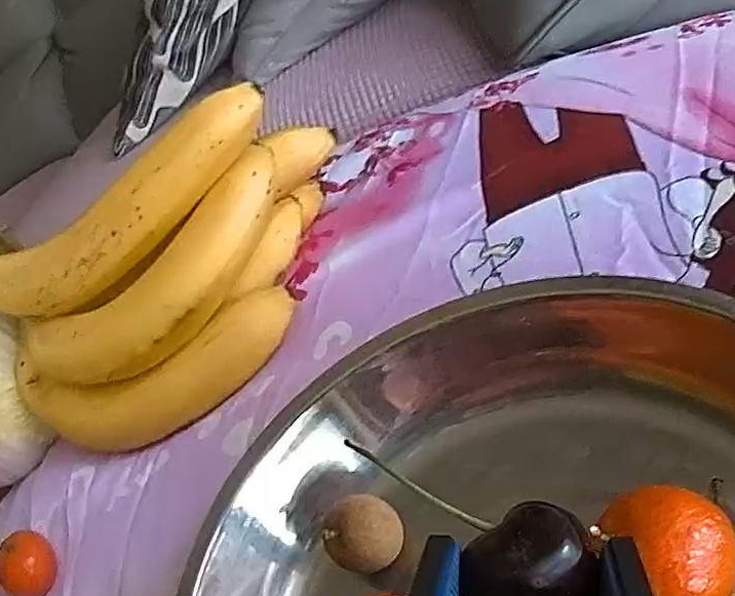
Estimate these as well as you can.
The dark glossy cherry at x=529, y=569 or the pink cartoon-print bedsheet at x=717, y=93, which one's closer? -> The dark glossy cherry
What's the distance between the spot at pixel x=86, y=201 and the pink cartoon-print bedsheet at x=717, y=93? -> 58.8 cm
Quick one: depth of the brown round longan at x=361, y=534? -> 18.8 cm
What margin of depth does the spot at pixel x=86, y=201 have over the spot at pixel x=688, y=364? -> 44.8 cm
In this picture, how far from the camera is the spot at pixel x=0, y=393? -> 31.4 cm
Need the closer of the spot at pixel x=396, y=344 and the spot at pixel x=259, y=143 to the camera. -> The spot at pixel x=396, y=344
